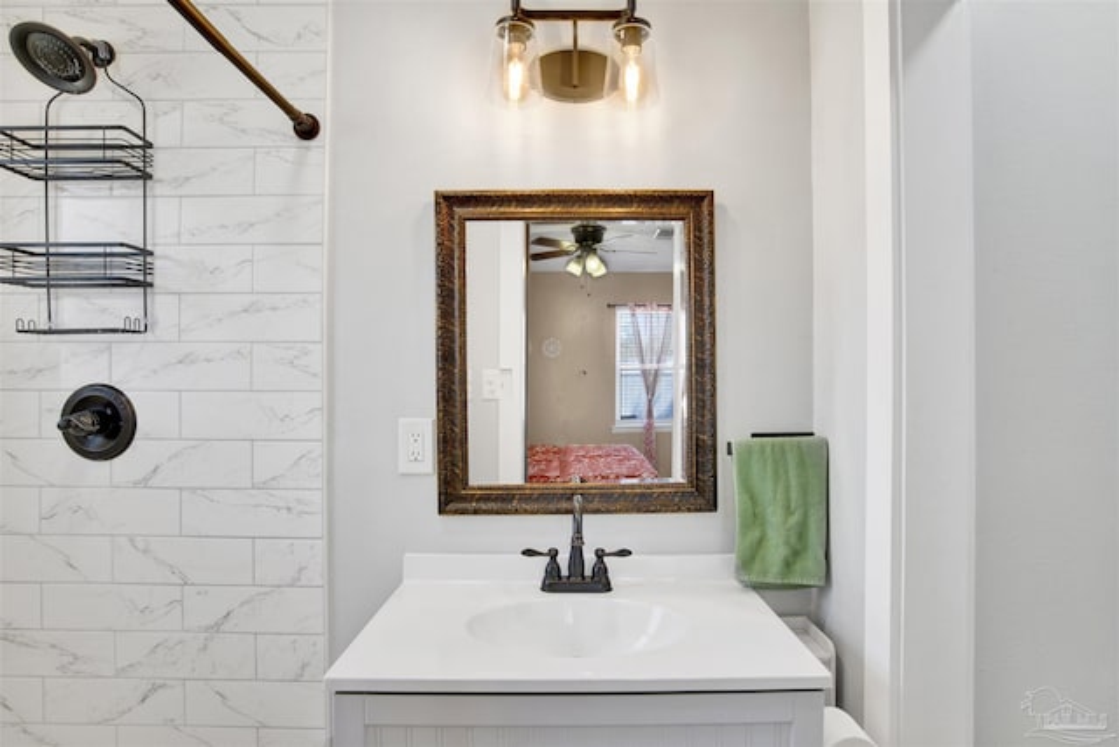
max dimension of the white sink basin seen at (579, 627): 0.42 meters
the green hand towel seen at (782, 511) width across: 0.18 meters
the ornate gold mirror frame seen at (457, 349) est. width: 0.58 meters
